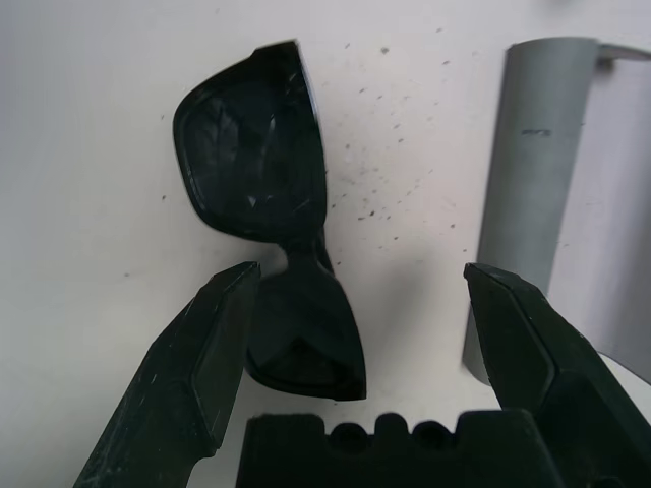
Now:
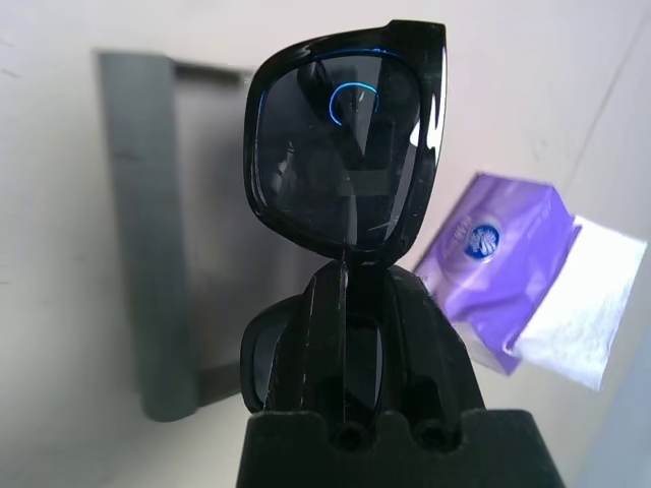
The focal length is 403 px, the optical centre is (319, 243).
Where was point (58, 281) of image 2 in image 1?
[438, 235]
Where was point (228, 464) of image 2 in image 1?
hidden
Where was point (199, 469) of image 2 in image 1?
hidden
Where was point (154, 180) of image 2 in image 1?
[556, 153]
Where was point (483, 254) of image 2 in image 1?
out of view
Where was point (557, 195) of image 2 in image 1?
out of view
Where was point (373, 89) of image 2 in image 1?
out of view
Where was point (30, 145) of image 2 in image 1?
[453, 119]
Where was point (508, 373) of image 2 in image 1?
out of view
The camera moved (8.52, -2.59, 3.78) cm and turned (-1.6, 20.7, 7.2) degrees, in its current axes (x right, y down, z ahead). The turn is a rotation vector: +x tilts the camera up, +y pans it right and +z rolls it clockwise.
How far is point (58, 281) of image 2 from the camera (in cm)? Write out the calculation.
In image 1: (438, 235)
Lens distortion: small
With the camera's turn undone = (438, 235) rotated by (1.6, -20.7, -7.2) degrees = (287, 219)
Disparity in x = 287 - 58 = 229 px
Pixels from centre = 287 - 319 = -32 px
Depth = (focal length * move right - pixels from centre * move ahead) / disparity = (403 * 8.52 - (-32) * 3.78) / 229 = (3433.56 - (-120.96)) / 229 = 3554.52 / 229 = 15.5 cm
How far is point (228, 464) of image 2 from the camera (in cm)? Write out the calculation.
In image 1: hidden, so can't triangulate
Depth by eye ≈ 23.4 cm
